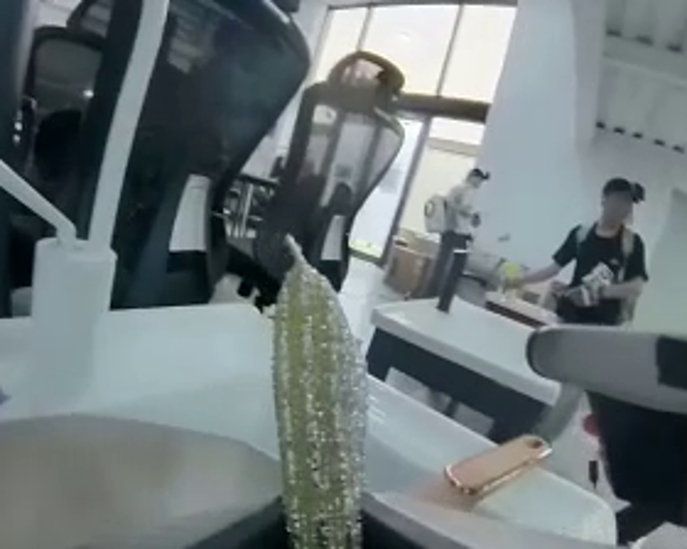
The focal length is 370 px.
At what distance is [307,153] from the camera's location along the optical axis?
1.070m

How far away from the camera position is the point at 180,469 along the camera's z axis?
0.224m

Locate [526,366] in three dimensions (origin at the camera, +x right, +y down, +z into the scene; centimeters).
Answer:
(37.5, 18.0, 69.9)

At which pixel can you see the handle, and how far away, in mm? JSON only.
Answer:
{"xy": [494, 469], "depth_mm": 238}

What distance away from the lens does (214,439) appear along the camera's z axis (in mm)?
237

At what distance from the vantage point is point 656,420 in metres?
0.132

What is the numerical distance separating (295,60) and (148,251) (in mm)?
535

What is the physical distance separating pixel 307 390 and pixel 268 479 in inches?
6.99

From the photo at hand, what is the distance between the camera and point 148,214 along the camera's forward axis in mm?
649

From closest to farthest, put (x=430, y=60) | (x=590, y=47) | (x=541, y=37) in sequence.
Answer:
1. (x=590, y=47)
2. (x=541, y=37)
3. (x=430, y=60)

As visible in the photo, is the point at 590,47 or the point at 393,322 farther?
the point at 590,47

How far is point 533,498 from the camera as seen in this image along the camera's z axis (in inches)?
9.94

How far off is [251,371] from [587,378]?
308 millimetres

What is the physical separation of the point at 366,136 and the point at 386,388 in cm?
98.9

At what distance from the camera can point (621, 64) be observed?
2.397 meters

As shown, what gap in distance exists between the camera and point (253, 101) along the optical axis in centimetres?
77.3

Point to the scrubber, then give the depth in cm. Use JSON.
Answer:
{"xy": [315, 464], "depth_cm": 8.3}

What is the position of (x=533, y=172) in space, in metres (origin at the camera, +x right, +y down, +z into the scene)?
(2.209, -1.222, 4.084)

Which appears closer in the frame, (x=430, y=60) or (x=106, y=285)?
(x=106, y=285)
